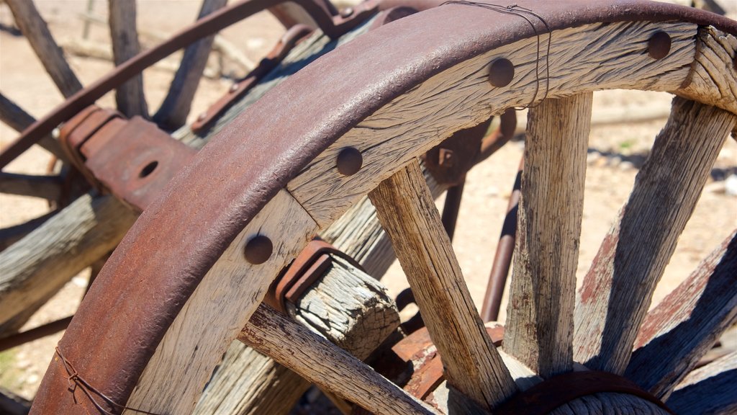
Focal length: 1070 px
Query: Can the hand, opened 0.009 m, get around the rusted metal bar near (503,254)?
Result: No.
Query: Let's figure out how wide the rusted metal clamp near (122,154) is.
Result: 0.12 m.
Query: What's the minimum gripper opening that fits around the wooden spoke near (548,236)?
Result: 0.07 m.
